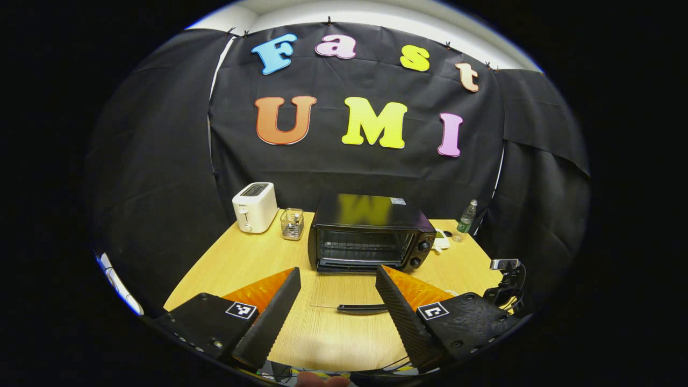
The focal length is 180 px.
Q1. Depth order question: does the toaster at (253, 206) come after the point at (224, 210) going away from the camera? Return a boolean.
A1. false

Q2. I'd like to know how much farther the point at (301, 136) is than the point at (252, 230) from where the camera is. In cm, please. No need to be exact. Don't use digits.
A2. twenty-one centimetres

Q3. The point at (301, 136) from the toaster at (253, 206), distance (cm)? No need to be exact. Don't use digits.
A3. forty-four centimetres

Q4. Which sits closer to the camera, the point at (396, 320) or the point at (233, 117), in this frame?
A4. the point at (396, 320)

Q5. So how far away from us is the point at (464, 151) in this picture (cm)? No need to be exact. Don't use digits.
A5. seventy-four centimetres

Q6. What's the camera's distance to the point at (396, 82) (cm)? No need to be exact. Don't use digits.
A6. sixty-six centimetres

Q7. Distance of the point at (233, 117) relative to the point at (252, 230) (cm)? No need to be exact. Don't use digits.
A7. sixty-two centimetres

